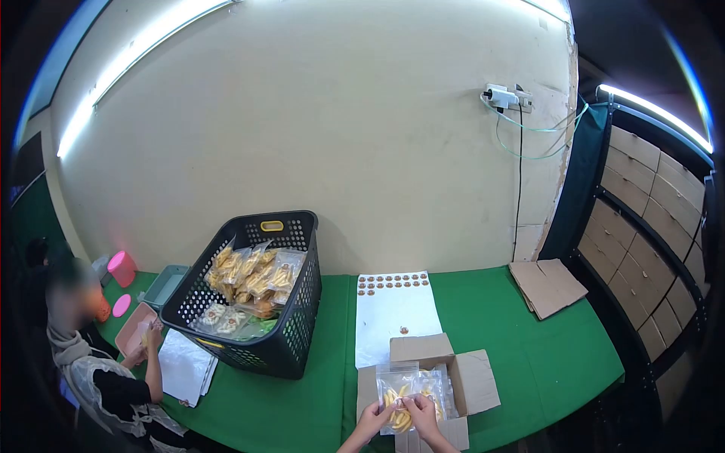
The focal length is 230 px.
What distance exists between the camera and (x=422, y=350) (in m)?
0.616

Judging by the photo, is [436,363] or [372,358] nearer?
[436,363]

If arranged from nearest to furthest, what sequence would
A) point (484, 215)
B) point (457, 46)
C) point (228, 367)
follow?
point (457, 46), point (228, 367), point (484, 215)

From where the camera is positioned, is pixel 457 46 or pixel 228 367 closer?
pixel 457 46

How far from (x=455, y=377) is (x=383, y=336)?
0.301 metres

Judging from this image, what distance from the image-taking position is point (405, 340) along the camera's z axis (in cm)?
67.2

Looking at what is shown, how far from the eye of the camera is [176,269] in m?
1.068

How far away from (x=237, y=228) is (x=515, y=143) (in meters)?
1.132

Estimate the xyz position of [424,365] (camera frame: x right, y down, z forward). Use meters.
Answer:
(0.178, 0.419, 0.613)

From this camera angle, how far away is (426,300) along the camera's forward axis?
2.947 ft

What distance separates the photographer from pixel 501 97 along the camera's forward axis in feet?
1.826

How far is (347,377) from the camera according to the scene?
24.87 inches

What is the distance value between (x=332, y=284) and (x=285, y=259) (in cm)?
29.8

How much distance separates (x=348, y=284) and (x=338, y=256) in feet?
0.440

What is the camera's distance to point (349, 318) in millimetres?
843

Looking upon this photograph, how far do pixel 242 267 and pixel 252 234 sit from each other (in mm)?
221

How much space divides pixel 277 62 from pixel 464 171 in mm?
772

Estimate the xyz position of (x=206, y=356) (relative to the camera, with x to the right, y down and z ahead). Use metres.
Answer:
(-0.630, 0.498, 0.644)

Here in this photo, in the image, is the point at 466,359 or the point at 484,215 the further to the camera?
the point at 484,215

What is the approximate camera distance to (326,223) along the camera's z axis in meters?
0.892

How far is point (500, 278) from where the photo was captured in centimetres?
94.3

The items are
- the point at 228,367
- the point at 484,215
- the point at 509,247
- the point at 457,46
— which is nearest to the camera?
the point at 457,46

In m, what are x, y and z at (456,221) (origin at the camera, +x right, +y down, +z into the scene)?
(0.368, -0.033, 0.894)
